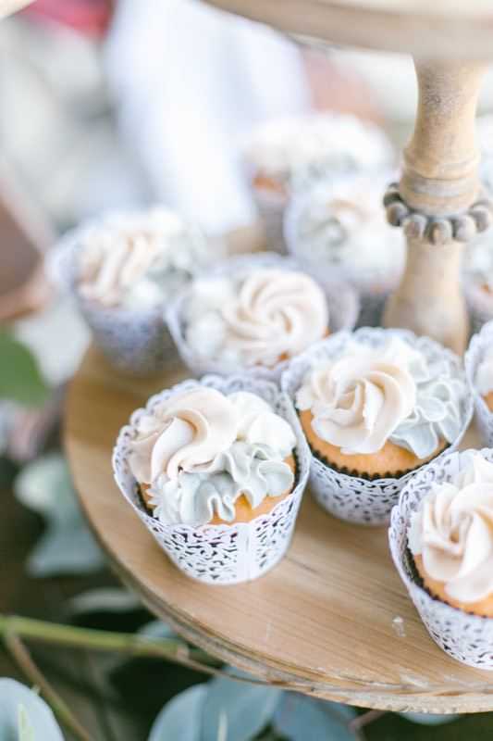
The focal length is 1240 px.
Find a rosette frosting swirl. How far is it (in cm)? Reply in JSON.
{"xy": [212, 455], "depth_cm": 48.9}
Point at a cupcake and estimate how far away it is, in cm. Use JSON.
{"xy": [216, 474], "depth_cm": 49.1}
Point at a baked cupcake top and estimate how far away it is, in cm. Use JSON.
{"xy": [385, 397], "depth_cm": 50.3}
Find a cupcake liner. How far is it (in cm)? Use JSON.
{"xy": [231, 539], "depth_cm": 48.2}
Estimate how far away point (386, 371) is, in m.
0.512
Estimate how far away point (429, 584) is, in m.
0.459
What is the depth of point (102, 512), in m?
0.542
